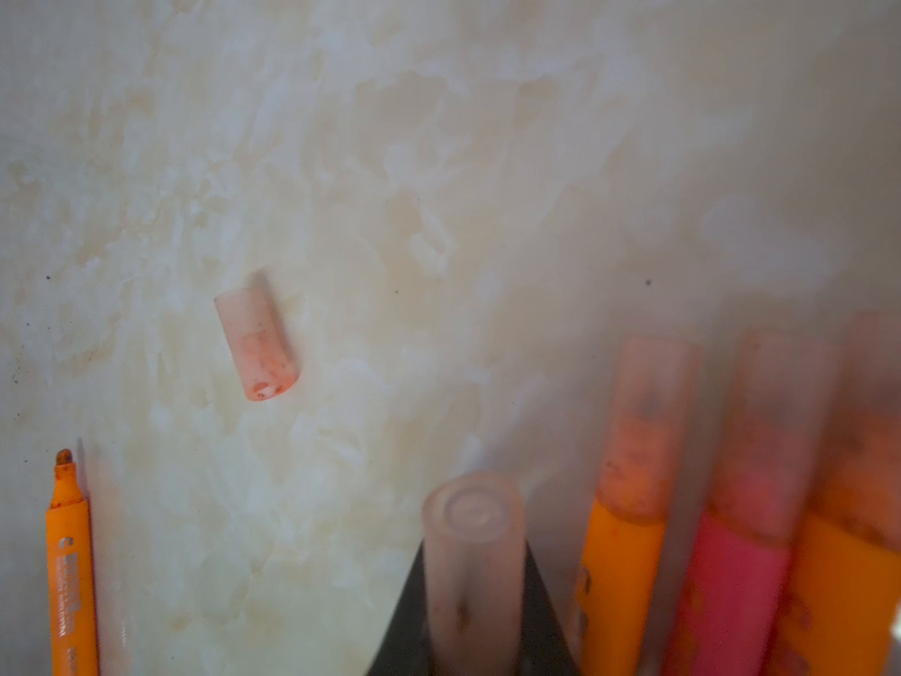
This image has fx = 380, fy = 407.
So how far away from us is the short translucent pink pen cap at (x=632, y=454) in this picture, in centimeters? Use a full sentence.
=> The distance between the lens and the short translucent pink pen cap at (x=632, y=454) is 8.1cm.
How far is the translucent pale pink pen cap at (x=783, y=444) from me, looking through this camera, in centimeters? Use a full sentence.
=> In camera coordinates, the translucent pale pink pen cap at (x=783, y=444) has a depth of 7.0cm.
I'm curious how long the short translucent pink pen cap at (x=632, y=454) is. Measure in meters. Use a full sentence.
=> The physical length of the short translucent pink pen cap at (x=632, y=454) comes to roughly 0.037m.
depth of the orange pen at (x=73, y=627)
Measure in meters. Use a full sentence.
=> From where the picture was taken, the orange pen at (x=73, y=627) is about 0.191m away.
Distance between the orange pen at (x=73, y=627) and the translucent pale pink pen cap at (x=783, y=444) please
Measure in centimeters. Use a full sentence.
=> The distance separating the orange pen at (x=73, y=627) and the translucent pale pink pen cap at (x=783, y=444) is roughly 30.8cm.
